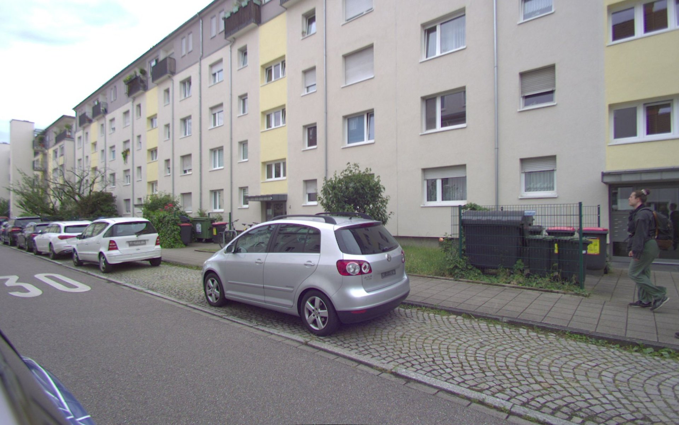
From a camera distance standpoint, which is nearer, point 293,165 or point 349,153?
point 349,153

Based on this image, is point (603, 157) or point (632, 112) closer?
point (603, 157)

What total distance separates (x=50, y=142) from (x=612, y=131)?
227 ft

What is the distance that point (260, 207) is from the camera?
66.0ft

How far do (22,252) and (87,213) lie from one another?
47.9 feet

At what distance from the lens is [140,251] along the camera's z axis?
426 inches

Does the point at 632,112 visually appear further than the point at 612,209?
Yes

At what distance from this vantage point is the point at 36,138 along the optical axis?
199ft

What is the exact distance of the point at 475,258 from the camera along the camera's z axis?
7.55 m

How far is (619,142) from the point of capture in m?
9.80

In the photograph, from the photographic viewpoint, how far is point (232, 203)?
2195 centimetres

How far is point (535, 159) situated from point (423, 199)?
3989 millimetres

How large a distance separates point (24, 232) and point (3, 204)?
63173 millimetres

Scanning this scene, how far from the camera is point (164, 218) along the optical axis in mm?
16759

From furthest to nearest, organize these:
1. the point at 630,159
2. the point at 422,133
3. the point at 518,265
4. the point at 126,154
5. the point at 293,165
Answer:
the point at 126,154 > the point at 293,165 > the point at 422,133 > the point at 630,159 > the point at 518,265

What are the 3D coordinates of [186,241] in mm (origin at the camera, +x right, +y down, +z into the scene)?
(-7070, 1416, 16927)

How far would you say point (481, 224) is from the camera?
732 cm

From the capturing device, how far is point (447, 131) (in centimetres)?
1286

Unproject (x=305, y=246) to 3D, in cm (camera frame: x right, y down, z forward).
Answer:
(-41, 48, 503)

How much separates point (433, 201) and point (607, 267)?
666 cm

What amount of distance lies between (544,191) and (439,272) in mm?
5667

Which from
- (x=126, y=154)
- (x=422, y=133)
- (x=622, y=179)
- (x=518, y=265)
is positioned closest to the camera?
(x=518, y=265)

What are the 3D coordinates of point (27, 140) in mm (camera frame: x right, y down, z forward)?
(-47933, -10809, 55205)
